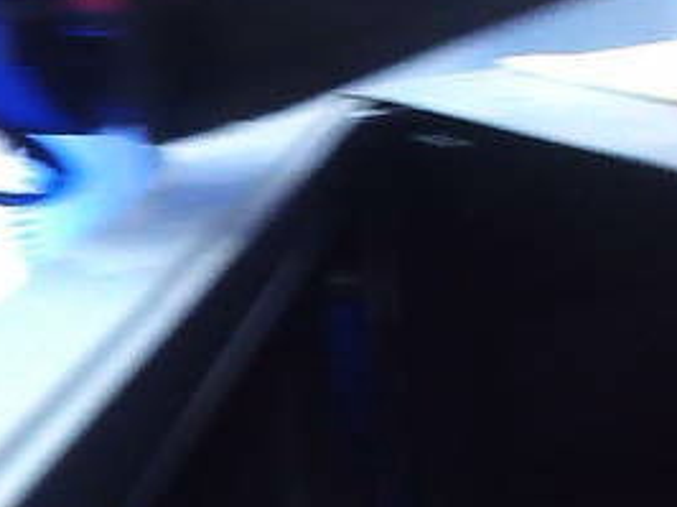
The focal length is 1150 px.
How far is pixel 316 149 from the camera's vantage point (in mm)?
254

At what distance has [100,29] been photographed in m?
0.172

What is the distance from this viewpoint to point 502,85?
32.3 cm

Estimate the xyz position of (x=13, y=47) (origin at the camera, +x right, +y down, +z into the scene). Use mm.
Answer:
(-50, -31, 178)

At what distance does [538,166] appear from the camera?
10.48 inches

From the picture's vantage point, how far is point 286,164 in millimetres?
242

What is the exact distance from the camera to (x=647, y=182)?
0.236m

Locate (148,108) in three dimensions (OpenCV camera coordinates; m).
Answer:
(-0.029, -0.022, 0.177)

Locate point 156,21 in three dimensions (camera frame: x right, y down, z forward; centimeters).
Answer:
(-2.7, -3.4, 17.4)

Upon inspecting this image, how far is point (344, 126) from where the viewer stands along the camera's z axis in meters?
0.277

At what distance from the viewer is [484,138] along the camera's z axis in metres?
0.281

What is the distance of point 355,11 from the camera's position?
0.186 metres
